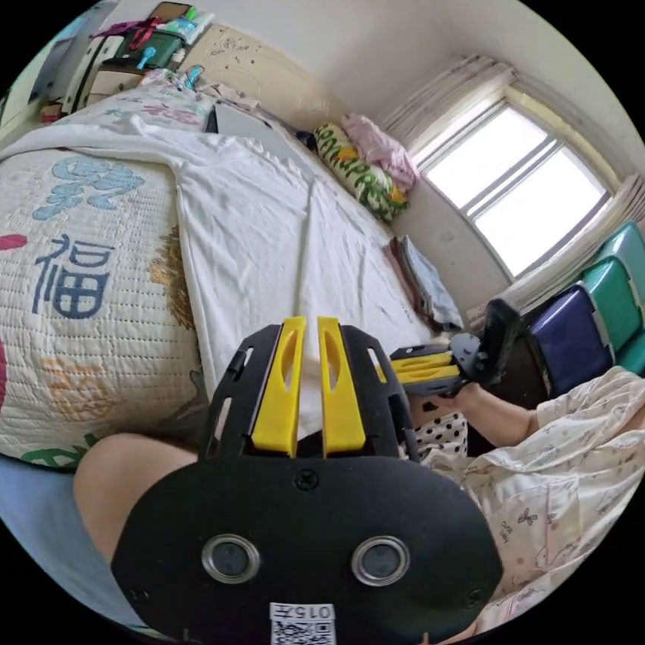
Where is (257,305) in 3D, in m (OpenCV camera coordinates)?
(-0.093, -0.023, 0.289)

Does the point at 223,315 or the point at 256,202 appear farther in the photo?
the point at 256,202

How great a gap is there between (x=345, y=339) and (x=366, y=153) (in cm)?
216.0

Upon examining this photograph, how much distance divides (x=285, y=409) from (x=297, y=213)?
57.2 cm

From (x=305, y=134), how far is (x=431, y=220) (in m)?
1.754

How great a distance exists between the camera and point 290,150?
1.046 meters

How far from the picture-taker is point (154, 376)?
0.588 feet

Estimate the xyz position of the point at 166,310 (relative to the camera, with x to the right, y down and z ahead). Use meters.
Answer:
(-0.177, -0.012, 0.200)

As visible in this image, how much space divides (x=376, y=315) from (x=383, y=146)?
6.264ft

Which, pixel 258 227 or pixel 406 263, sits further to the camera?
pixel 406 263

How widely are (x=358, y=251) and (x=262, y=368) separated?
0.689 metres

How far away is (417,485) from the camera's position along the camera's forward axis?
45 millimetres

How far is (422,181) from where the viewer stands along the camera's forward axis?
1.852m

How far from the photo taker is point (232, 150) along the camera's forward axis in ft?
1.614

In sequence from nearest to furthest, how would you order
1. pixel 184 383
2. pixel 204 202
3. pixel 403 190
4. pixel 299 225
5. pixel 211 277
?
pixel 184 383, pixel 211 277, pixel 204 202, pixel 299 225, pixel 403 190

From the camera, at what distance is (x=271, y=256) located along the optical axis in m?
0.369

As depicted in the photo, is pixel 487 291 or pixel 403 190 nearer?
pixel 487 291

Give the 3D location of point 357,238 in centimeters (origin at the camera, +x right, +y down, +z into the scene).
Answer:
(13.4, -31.4, 75.8)

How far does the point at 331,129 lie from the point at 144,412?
9.158 ft

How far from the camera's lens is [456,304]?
1724mm

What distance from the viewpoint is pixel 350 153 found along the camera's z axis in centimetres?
164.7

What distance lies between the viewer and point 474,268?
1631mm

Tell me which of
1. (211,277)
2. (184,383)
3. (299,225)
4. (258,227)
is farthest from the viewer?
(299,225)
